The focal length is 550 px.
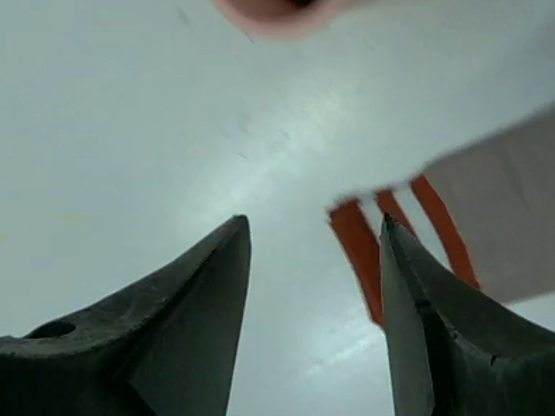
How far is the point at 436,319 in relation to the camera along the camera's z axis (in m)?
0.081

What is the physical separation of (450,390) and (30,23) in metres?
0.341

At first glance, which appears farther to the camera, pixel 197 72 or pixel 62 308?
pixel 62 308

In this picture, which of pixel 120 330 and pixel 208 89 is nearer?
pixel 120 330

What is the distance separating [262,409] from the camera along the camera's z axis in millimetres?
353

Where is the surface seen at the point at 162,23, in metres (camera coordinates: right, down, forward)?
(-0.061, -0.099, 0.296)

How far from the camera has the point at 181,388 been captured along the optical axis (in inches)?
3.61

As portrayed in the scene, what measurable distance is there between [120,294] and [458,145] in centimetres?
19.9

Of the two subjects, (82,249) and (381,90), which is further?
(82,249)

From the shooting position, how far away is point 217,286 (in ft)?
0.375

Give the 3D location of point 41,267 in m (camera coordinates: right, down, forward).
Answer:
(-0.156, 0.039, 0.388)

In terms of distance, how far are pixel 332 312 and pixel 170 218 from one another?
0.358 feet

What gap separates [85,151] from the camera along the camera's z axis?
13.50 inches

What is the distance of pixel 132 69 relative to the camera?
0.312 meters

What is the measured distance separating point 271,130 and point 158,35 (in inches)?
3.19

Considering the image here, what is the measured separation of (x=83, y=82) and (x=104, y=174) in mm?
56

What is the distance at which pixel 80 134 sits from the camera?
1.117 feet

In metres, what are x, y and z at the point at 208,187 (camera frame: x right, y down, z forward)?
(-0.038, -0.012, 0.317)

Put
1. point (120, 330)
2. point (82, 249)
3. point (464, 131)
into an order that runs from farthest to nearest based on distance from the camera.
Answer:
point (82, 249) > point (464, 131) > point (120, 330)

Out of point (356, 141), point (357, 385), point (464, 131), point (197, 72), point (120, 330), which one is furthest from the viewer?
point (357, 385)

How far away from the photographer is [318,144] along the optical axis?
0.284m

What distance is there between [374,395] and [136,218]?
0.570ft

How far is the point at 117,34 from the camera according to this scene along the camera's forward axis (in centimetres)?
30.9
